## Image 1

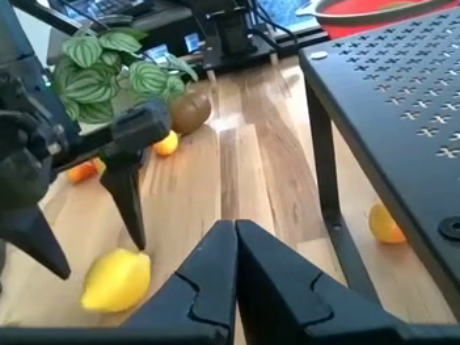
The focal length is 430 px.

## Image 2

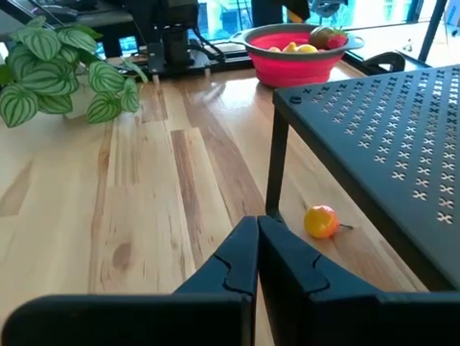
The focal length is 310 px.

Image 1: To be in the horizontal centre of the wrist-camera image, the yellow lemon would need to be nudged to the right.
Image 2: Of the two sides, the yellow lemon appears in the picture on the right.
